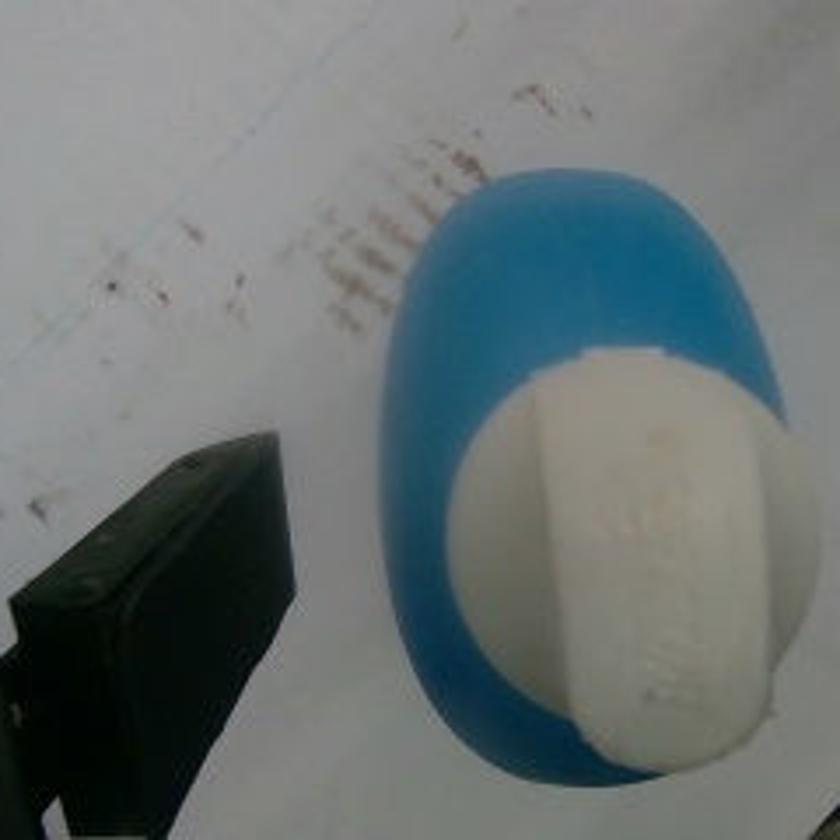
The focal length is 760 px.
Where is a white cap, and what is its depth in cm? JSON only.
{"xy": [638, 530], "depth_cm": 5.6}
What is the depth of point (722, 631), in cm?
5.4
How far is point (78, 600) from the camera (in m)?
0.062
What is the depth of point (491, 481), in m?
0.065
